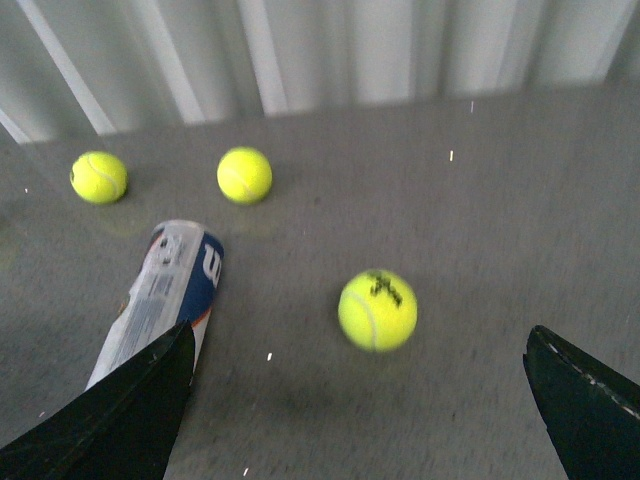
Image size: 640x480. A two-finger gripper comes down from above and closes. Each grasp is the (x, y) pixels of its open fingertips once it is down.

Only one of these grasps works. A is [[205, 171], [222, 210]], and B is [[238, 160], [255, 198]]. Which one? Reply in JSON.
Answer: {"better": "B", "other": "slips"}

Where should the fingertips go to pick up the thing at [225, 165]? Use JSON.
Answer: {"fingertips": [[214, 174], [276, 181]]}

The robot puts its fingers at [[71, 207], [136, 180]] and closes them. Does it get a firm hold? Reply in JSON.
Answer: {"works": false, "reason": "slips"}

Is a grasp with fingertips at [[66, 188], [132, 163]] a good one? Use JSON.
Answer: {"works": true}

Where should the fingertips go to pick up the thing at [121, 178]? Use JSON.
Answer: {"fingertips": [[69, 193], [129, 171]]}

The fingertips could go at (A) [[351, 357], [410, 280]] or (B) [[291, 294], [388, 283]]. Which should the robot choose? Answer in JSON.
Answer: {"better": "A", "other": "finger_hits_object"}

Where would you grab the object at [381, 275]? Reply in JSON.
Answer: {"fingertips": [[325, 313], [429, 313]]}

